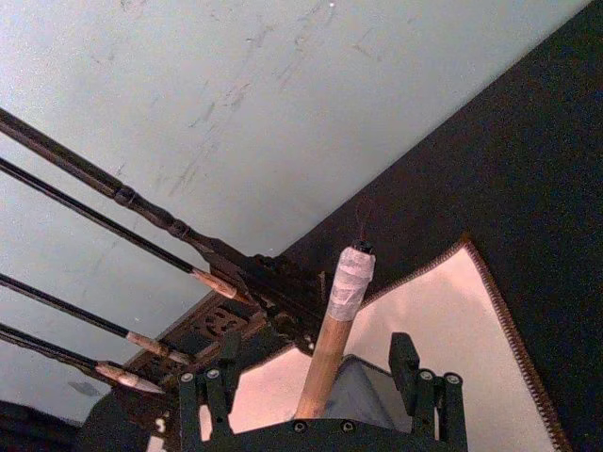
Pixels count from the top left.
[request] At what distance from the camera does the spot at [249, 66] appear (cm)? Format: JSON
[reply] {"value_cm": 34.3}
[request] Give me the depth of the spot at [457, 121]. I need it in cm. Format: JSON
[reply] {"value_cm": 34.9}
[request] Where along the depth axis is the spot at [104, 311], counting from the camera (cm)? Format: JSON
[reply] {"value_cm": 61.7}
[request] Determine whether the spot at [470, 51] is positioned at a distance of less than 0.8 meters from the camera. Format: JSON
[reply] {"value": true}
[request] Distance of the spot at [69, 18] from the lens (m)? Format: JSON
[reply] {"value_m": 0.322}
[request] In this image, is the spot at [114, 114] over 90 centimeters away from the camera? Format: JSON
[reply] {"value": false}
